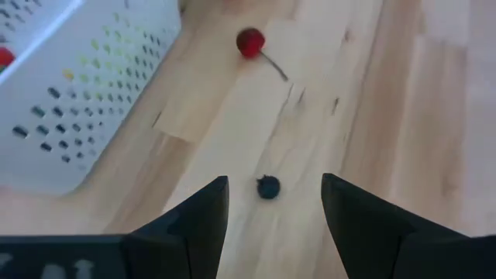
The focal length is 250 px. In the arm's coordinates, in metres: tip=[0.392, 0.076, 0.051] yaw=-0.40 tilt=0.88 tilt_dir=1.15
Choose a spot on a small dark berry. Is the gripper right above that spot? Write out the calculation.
Small dark berry: at (268, 187)
Going straight down, the gripper lands at: (264, 217)
Offset right in the picture ≈ 0.001 m
Offset up in the picture ≈ 0.016 m
Picture right, in the arm's axes = (cos(yaw), sin(yaw)) = (cos(-0.40), sin(-0.40)) = (0.921, -0.389)
Picture up, in the arm's axes = (-sin(yaw), cos(yaw)) = (0.389, 0.921)
Move = offset right × picture right + offset up × picture up = 0.001 × (0.921, -0.389) + 0.016 × (0.389, 0.921) = (0.007, 0.014) m
New position = tip + move = (0.392, 0.076) + (0.007, 0.014) = (0.399, 0.090) m
Distance to move = √(0.007² + 0.014²) = 0.016 m
Lined up (within 0.02 m)? 0.016 < 0.02, so yes
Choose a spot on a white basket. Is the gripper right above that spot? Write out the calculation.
White basket: at (74, 85)
Going straight down, the gripper lands at: (264, 217)
Offset right in the picture ≈ -0.100 m
Offset up in the picture ≈ 0.050 m
Picture right, in the arm's axes = (cos(yaw), sin(yaw)) = (cos(-0.40), sin(-0.40)) = (0.921, -0.389)
Picture up, in the arm's axes = (-sin(yaw), cos(yaw)) = (0.389, 0.921)
Move = offset right × picture right + offset up × picture up = -0.100 × (0.921, -0.389) + 0.050 × (0.389, 0.921) = (-0.073, 0.085) m
New position = tip + move = (0.392, 0.076) + (-0.073, 0.085) = (0.319, 0.161) m
Distance to move = √((-0.073)² + 0.085²) = 0.112 m
Lined up (within 0.02 m)? 0.112 ≥ 0.02, so no
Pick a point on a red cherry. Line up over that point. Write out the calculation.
Red cherry: at (249, 43)
Going straight down, the gripper lands at: (264, 217)
Offset right in the picture ≈ -0.011 m
Offset up in the picture ≈ 0.130 m
Picture right, in the arm's axes = (cos(yaw), sin(yaw)) = (cos(-0.40), sin(-0.40)) = (0.921, -0.389)
Picture up, in the arm's axes = (-sin(yaw), cos(yaw)) = (0.389, 0.921)
Move = offset right × picture right + offset up × picture up = -0.011 × (0.921, -0.389) + 0.130 × (0.389, 0.921) = (0.040, 0.124) m
New position = tip + move = (0.392, 0.076) + (0.040, 0.124) = (0.432, 0.200) m
Distance to move = √(0.040² + 0.124²) = 0.130 m
Lined up before the move (within 0.02 m)? 0.130 ≥ 0.02, so no
